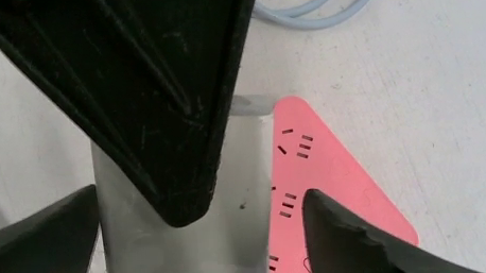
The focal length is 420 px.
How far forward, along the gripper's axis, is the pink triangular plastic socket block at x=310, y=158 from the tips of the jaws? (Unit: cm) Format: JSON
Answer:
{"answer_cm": 9}
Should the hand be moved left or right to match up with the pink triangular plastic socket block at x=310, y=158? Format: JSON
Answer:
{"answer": "right"}
